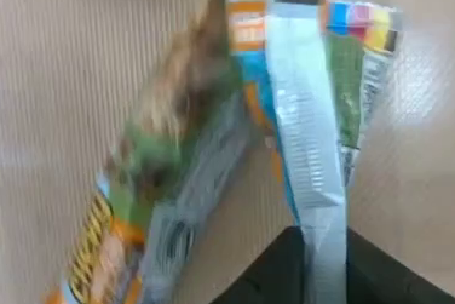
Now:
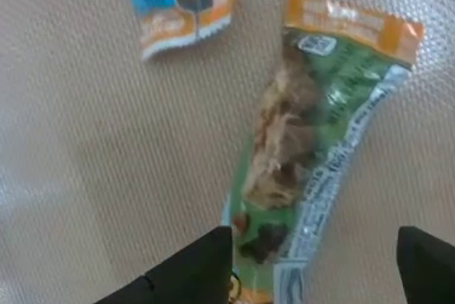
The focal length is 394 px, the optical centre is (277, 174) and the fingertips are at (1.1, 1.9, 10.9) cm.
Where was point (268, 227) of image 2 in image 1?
[153, 159]
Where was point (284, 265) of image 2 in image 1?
[170, 214]
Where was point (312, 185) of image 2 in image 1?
[215, 128]
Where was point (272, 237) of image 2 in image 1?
[154, 169]
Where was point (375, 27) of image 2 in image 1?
out of view
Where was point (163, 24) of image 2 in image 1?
out of view
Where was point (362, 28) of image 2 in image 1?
out of view
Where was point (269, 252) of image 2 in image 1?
[150, 186]
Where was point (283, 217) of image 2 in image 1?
[171, 151]
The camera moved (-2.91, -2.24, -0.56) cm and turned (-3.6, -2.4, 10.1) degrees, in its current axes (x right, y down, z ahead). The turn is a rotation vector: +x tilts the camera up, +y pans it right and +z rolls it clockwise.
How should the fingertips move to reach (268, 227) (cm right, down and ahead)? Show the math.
Match in image 1: (153, 159)
Lens distortion: small
With the camera's turn undone = (153, 159) rotated by (3.6, 2.4, -10.1) degrees = (168, 155)
Disparity in x = 168 - 268 = -100 px
Pixels from centre = 168 - 277 = -109 px
Depth = (focal length × move right - pixels from centre × move ahead) / disparity = (394 × (-2.91) - (-109) × (-0.56)) / (-100) = (-1146.54 - 61.04) / (-100) = -1207.58 / (-100) = 12.1 cm
Right of the camera = (x - centre x) × depth / focal length = (268 - 277) × 12.1 / 394 = -0.3 cm
Down from the camera = (y - centre y) × depth / focal length = (227 - 174) × 12.1 / 394 = 1.6 cm
From the fingertips = (right, down, depth) - fingertips = (-0.3, 1.6, 12.1) - (1.1, 1.9, 10.9) = (-1.4, -0.3, 1.2) cm
Between the fingers? maybe
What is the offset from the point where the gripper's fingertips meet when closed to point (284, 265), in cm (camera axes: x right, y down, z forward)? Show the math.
Match in image 1: (170, 214)
Lens distortion: small
With the camera's turn undone = (170, 214) rotated by (3.6, 2.4, -10.1) degrees = (194, 205)
Disparity in x = 194 - 284 = -90 px
Pixels from centre = 194 - 277 = -83 px
Depth = (focal length × move right - pixels from centre × move ahead) / disparity = (394 × (-2.91) - (-83) × (-0.56)) / (-90) = (-1146.54 - 46.48) / (-90) = -1193.02 / (-90) = 13.3 cm
Right of the camera = (x - centre x) × depth / focal length = (284 - 277) × 13.3 / 394 = 0.2 cm
Down from the camera = (y - centre y) × depth / focal length = (265 - 174) × 13.3 / 394 = 3.1 cm
From the fingertips = (right, down, depth) - fingertips = (0.2, 3.1, 13.3) - (1.1, 1.9, 10.9) = (-0.9, 1.2, 2.4) cm
Between the fingers? no
